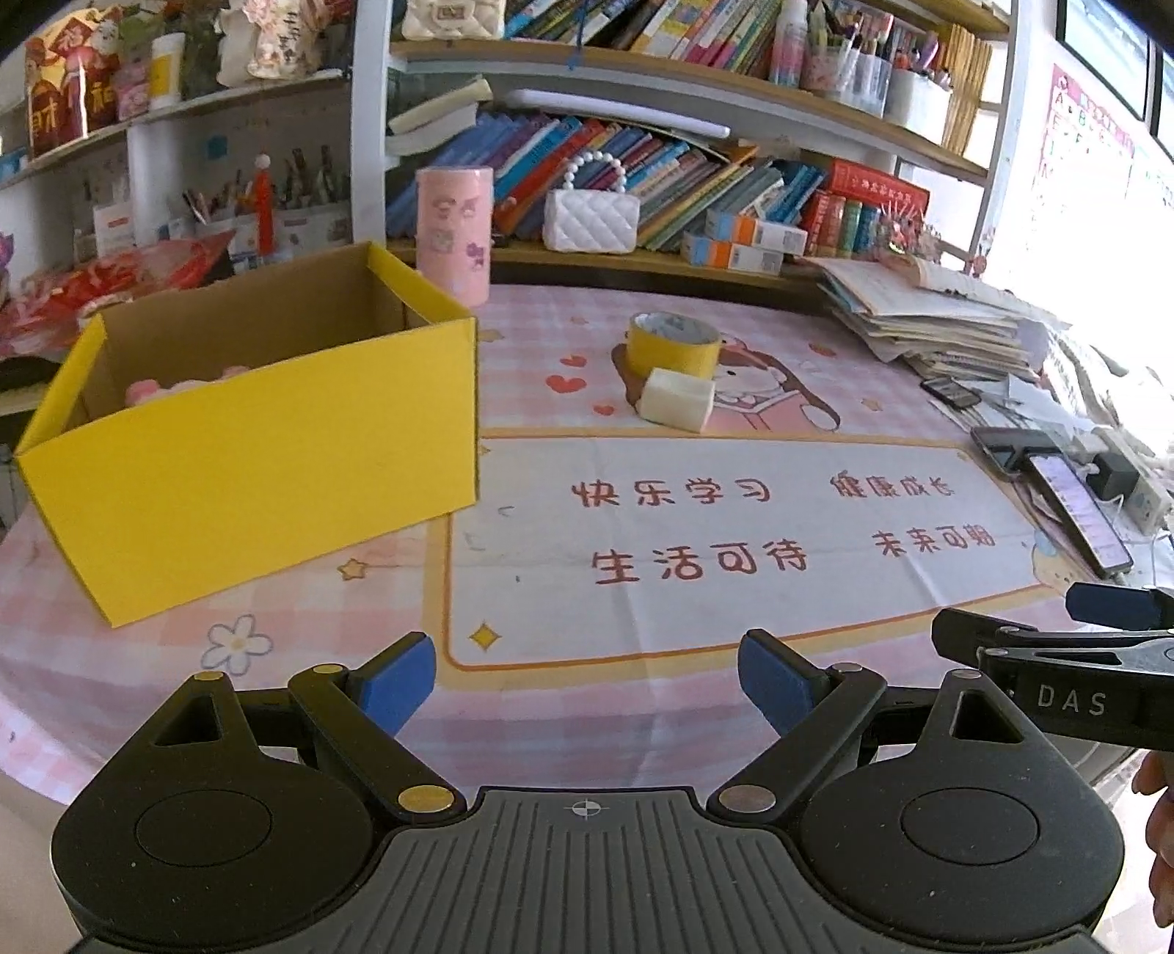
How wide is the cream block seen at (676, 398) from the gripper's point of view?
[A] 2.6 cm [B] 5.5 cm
[B]

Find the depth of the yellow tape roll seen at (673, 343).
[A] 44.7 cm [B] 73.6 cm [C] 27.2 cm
[A]

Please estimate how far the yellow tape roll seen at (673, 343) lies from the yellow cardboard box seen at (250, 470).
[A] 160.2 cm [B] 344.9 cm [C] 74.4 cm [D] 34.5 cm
[D]

